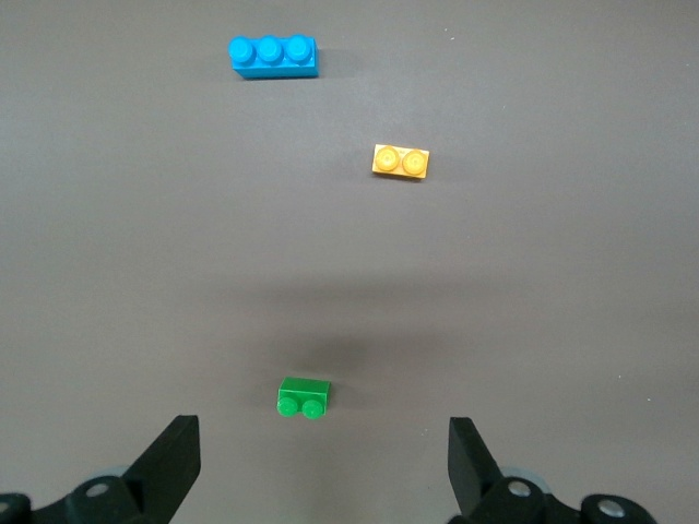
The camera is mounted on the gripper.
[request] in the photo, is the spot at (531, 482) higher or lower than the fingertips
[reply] Lower.
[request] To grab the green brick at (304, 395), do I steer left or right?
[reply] left
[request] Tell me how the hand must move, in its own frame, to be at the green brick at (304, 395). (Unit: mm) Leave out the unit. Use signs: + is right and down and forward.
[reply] -53, 138, 372
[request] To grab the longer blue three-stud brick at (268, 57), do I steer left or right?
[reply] left
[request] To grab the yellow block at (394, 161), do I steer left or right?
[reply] right
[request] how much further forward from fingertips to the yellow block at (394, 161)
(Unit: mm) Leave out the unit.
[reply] 325
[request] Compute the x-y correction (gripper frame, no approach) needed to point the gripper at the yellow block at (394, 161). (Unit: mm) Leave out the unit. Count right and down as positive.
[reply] 57, -153
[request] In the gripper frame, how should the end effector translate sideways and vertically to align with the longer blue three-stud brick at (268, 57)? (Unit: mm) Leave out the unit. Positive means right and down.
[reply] -83, -265
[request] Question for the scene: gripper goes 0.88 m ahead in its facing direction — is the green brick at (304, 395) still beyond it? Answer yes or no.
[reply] No.
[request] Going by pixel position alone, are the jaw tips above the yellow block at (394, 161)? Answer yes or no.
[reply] No.
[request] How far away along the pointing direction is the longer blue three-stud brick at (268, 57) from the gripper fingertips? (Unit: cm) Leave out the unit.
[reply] 32.2
